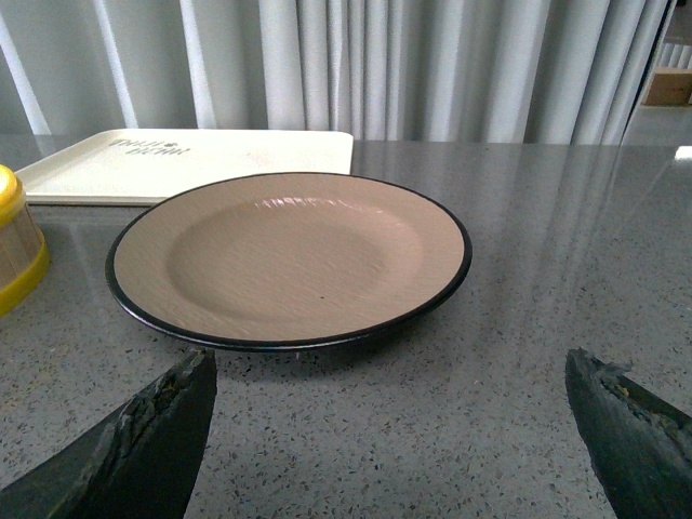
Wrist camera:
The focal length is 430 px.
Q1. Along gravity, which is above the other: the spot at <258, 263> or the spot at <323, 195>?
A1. the spot at <323, 195>

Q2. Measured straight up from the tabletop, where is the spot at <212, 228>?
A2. ~0.035 m

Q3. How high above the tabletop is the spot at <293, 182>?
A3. ~0.051 m

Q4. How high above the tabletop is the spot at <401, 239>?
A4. ~0.031 m

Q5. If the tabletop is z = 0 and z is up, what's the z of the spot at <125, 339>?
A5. ~0.000 m

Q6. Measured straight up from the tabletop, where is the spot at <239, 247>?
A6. ~0.024 m

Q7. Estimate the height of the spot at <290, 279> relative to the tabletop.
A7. ~0.017 m

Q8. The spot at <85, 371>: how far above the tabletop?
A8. ~0.000 m

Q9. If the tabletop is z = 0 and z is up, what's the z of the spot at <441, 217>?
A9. ~0.048 m

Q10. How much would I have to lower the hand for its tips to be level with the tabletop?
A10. ~0.103 m

